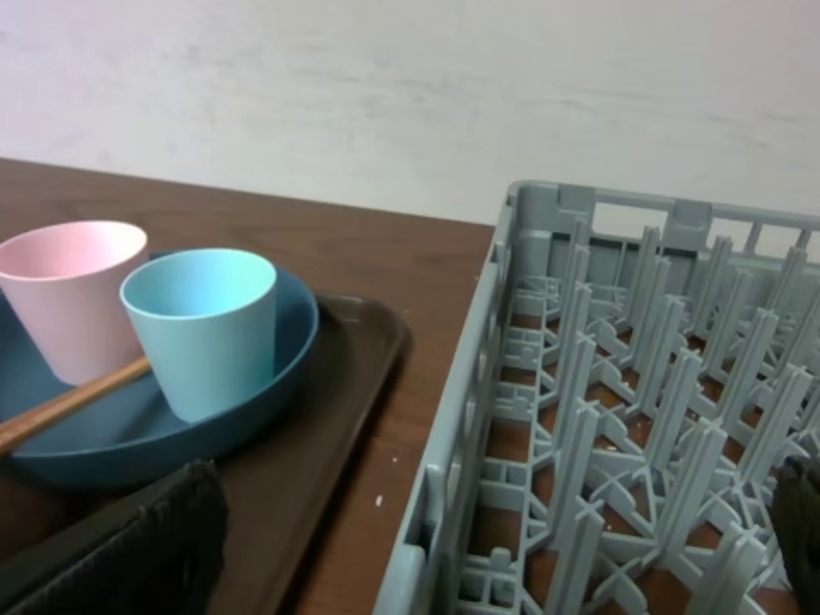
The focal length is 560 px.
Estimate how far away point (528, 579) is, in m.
0.256
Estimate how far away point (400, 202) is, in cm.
62.6
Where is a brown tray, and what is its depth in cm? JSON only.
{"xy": [281, 475], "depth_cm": 30.0}
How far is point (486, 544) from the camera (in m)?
0.272
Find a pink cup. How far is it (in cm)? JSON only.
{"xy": [69, 250], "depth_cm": 33.6}
